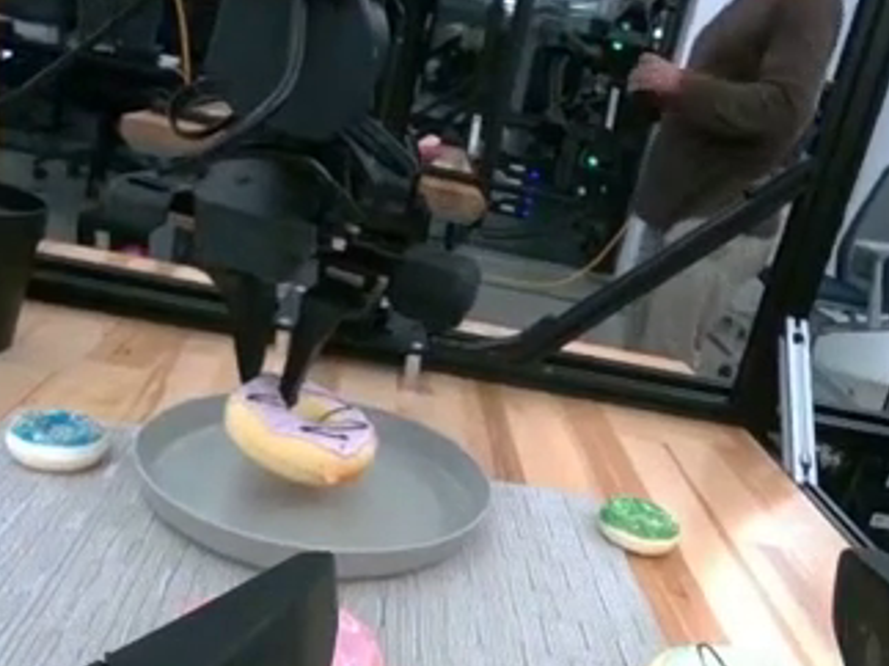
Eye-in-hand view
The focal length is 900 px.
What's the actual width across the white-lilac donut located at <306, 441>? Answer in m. Close to 0.079 m.
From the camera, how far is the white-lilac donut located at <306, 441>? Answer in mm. Roughly 454 mm from the viewpoint.
